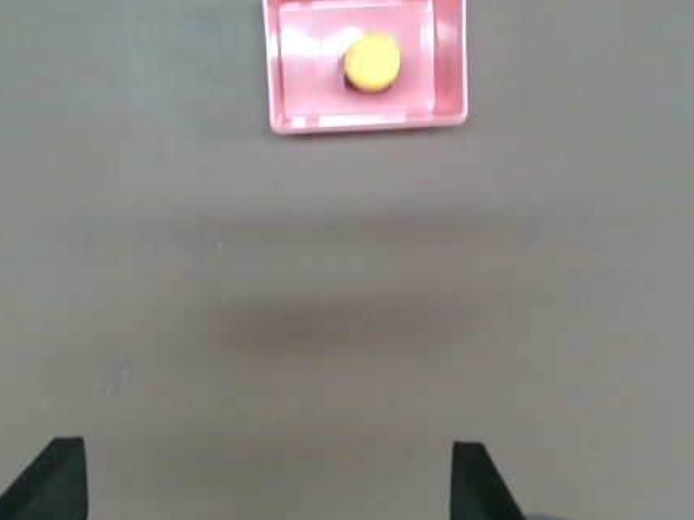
**Question:** In the image from the wrist camera, what shift lines the gripper up on the pink bin at pixel (440, 45)?
A) right 114 mm; up 169 mm B) left 114 mm; down 169 mm C) right 114 mm; down 169 mm D) left 114 mm; up 169 mm
**Answer:** A)

**Question:** Compute the distance along the gripper's forward axis from the finger tips to the pink bin at pixel (440, 45).
A) 722 mm B) 352 mm C) 83 mm D) 171 mm
**Answer:** B)

